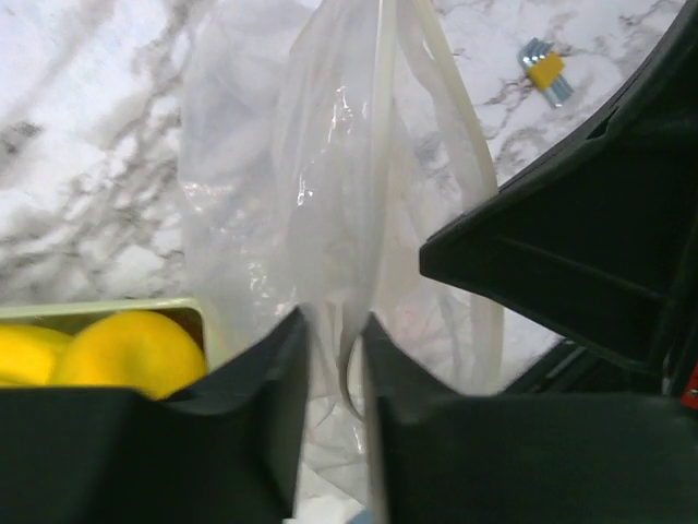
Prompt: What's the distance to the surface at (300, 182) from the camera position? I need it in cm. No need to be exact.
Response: The surface at (300, 182) sits about 31 centimeters away.

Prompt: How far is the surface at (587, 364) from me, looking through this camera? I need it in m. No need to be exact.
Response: Close to 0.38 meters.

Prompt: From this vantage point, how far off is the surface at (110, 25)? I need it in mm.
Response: Close to 308 millimeters.

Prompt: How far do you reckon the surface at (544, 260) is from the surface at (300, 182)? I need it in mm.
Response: About 214 millimeters, straight-line.

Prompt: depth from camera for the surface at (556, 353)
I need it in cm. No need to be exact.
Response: I'd estimate 38 centimeters.

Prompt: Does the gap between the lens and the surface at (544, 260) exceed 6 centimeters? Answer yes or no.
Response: Yes

